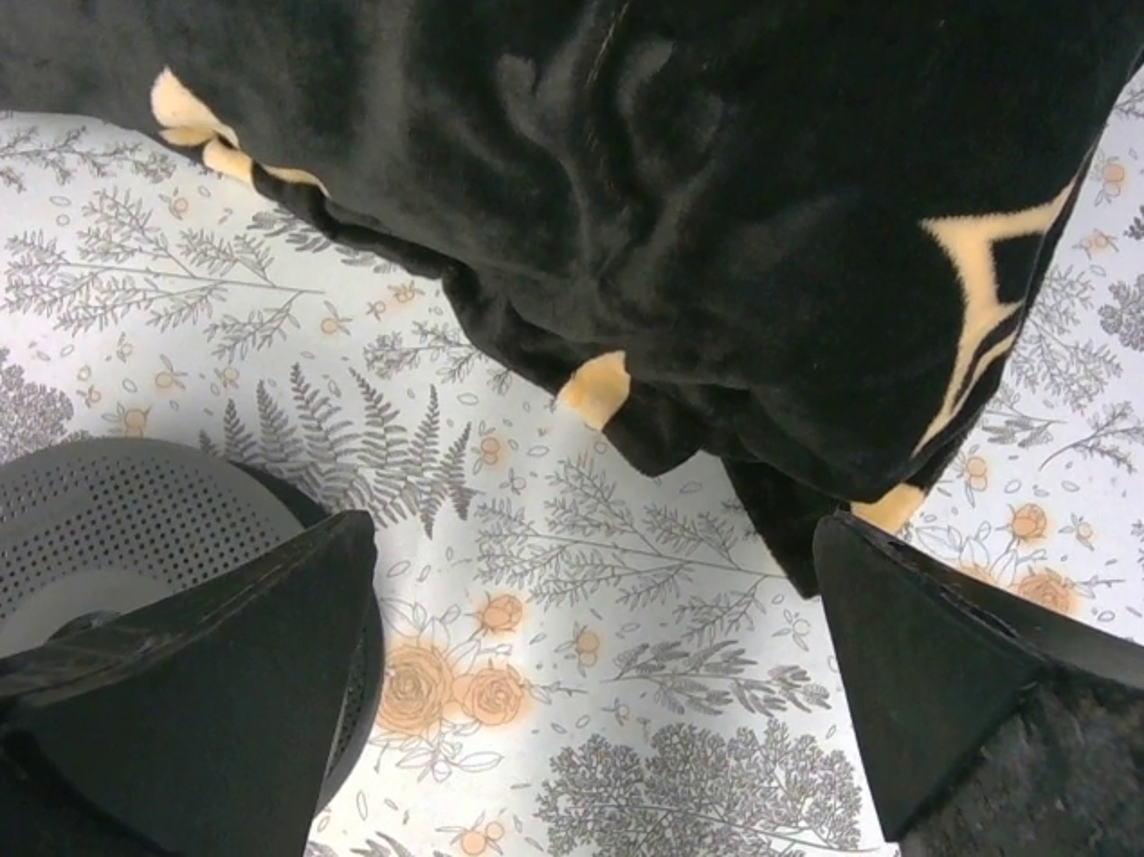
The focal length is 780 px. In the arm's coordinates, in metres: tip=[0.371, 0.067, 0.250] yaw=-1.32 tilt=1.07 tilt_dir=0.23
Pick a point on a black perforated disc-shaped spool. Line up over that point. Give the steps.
Black perforated disc-shaped spool: pixel (99, 524)
Spot straight below the gripper: (586, 568)
Gap right in the picture ≈ -0.201 m
Gap up in the picture ≈ 0.015 m
Picture right, in the arm's axes = (cos(yaw), sin(yaw)) = (cos(-1.32), sin(-1.32)) = (0.248, -0.969)
Picture up, in the arm's axes = (-sin(yaw), cos(yaw)) = (0.969, 0.248)
Move = gap right × picture right + gap up × picture up = -0.201 × (0.248, -0.969) + 0.015 × (0.969, 0.248) = (-0.035, 0.198) m
New position = tip + move = (0.371, 0.067) + (-0.035, 0.198) = (0.336, 0.265) m
Length of the move = √((-0.035)² + 0.198²) = 0.201 m
Lined up before moving (within 0.02 m)? 0.201 ≥ 0.02, so no
